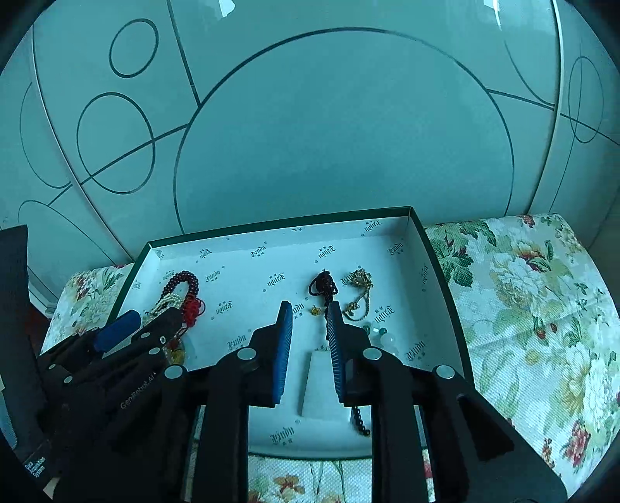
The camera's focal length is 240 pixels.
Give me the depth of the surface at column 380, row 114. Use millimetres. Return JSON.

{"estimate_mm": 205}

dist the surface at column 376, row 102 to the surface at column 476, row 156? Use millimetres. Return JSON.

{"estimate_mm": 149}

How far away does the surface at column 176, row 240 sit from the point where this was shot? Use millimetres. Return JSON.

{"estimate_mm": 265}

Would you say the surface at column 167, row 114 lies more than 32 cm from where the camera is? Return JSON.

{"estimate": false}

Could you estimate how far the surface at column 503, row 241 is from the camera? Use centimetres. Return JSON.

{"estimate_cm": 21.7}

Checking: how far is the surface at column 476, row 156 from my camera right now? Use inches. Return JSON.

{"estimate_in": 9.0}

